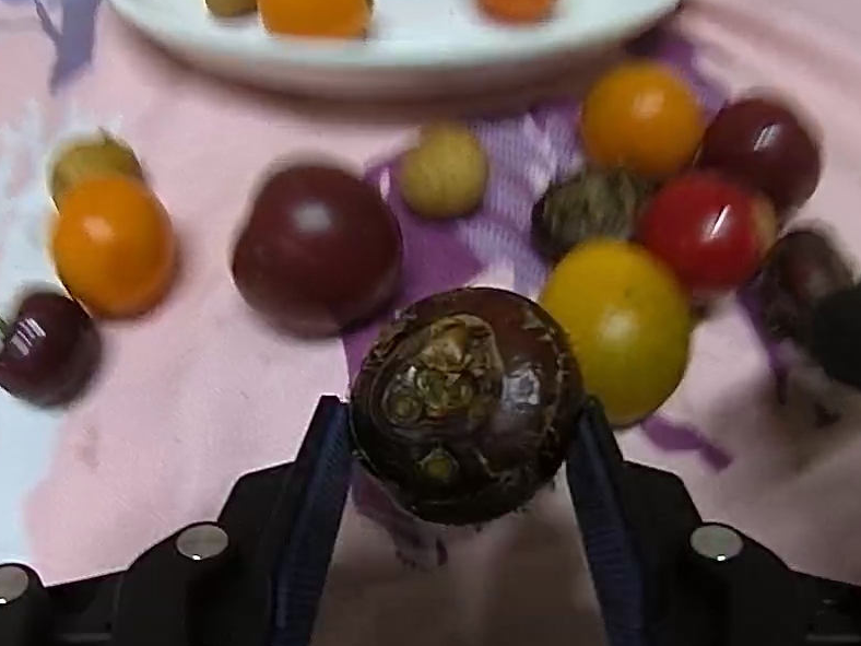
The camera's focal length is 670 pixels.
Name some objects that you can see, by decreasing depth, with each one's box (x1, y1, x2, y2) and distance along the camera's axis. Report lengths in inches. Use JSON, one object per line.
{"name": "small tan longan", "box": [397, 124, 490, 221], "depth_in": 7.1}
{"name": "red cherry tomato", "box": [637, 171, 777, 298], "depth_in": 5.8}
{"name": "yellow citrus fruit", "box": [539, 238, 693, 426], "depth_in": 5.4}

